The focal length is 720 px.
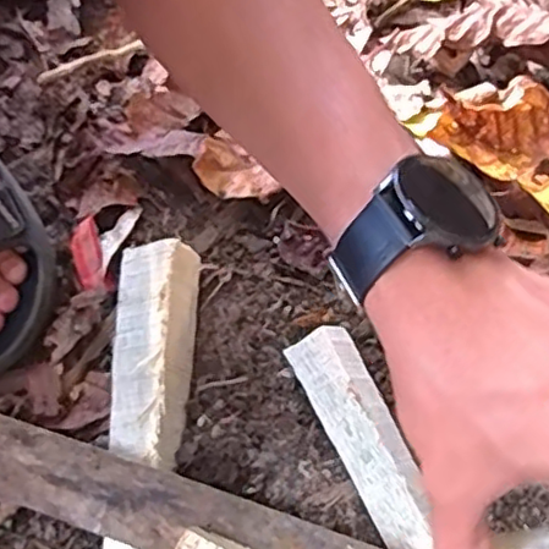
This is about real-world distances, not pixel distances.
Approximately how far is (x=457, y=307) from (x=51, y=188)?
36.0cm

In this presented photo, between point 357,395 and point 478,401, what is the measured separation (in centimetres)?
18.5

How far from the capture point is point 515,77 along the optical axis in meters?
0.54

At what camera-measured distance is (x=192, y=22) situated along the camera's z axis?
12.13 inches

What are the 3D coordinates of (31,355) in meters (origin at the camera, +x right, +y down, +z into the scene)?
(-0.150, 0.051, 0.457)

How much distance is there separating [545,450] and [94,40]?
18.86 inches

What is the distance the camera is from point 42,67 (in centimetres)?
56.0

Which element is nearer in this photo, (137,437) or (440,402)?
(440,402)

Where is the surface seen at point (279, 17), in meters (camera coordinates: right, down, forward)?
(0.003, -0.102, 0.297)

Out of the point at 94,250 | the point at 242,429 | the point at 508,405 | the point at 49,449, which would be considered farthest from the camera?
the point at 94,250

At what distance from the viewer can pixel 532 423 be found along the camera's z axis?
0.738 feet

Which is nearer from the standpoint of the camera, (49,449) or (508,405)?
(508,405)

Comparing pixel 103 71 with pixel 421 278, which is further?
pixel 103 71

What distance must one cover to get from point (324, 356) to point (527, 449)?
0.687 feet

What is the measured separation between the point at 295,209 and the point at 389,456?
18.5cm

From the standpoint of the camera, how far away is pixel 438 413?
0.24m

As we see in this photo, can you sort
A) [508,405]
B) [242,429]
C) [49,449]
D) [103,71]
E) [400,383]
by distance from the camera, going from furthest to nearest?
[103,71]
[242,429]
[49,449]
[400,383]
[508,405]

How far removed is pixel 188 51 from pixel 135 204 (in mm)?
203

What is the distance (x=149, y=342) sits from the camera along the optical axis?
0.43 m

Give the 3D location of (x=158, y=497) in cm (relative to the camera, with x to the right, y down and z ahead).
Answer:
(-5.9, 11.5, 37.0)

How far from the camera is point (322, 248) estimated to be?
487 millimetres

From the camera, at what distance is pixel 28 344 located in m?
0.46

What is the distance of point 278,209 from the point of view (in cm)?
50.0
